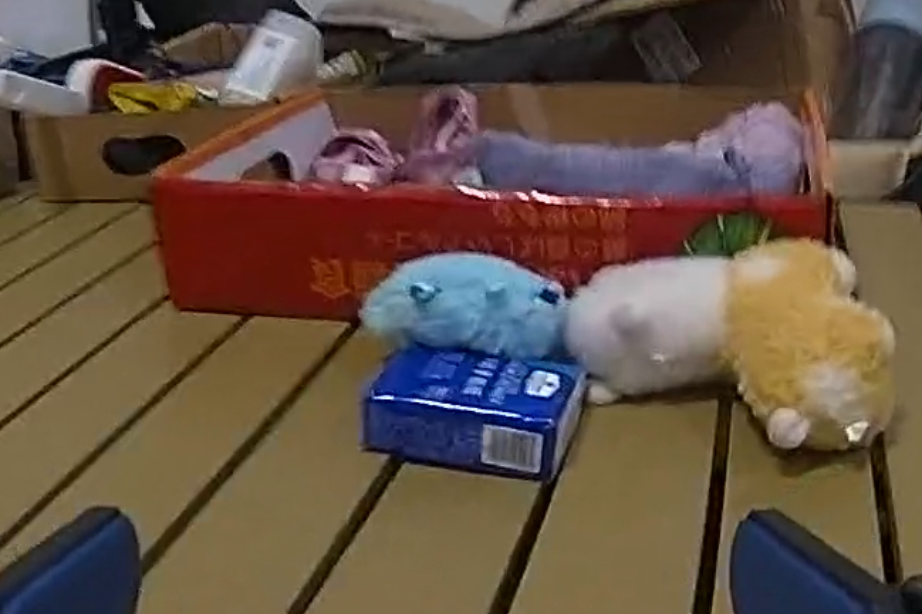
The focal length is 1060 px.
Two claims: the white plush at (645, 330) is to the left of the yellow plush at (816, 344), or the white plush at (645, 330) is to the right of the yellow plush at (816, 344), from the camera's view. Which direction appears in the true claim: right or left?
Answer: Left.
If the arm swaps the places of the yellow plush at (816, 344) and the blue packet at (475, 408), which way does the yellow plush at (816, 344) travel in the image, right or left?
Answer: Left.
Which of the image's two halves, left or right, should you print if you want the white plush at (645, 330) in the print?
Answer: Right.
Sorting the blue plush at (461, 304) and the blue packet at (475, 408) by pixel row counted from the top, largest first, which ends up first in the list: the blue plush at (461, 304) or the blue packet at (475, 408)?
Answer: The blue packet.
